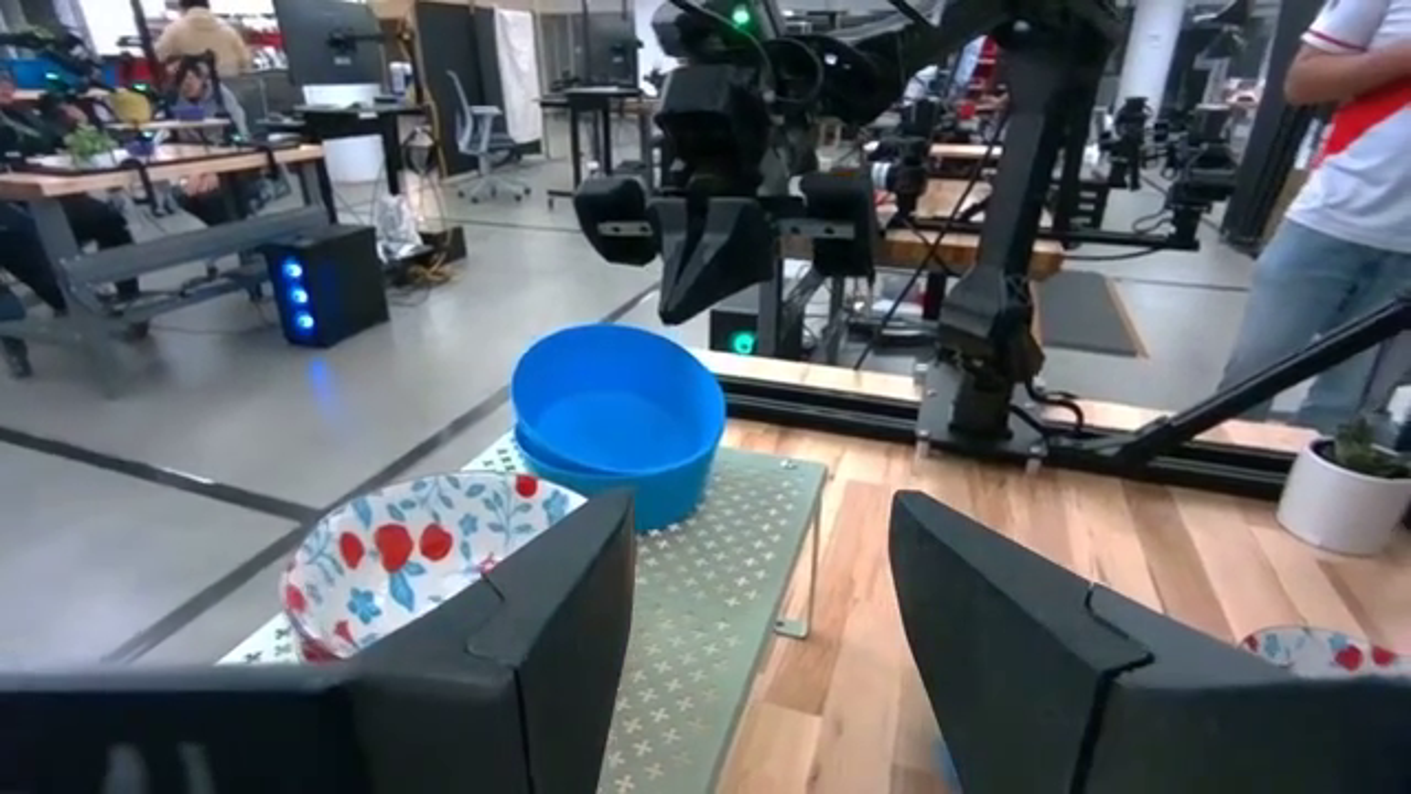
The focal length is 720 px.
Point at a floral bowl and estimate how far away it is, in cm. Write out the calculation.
Position in the image: (404, 548)
Opposite edges: (288, 613), (527, 476)
Size in pixels = √((527 − 288)² + (613 − 476)²) = 275 px
True size ≈ 10.7 cm
Depth = focal length × true size / size in pixels = 720 × 10.7 / 275 = 28.0 cm
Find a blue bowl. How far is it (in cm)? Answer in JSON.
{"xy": [614, 393], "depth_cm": 45.5}
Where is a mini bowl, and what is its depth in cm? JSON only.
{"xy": [1315, 651], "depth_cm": 43.5}
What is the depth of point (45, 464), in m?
2.431
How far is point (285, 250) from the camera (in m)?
3.279
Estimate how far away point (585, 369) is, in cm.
44.3
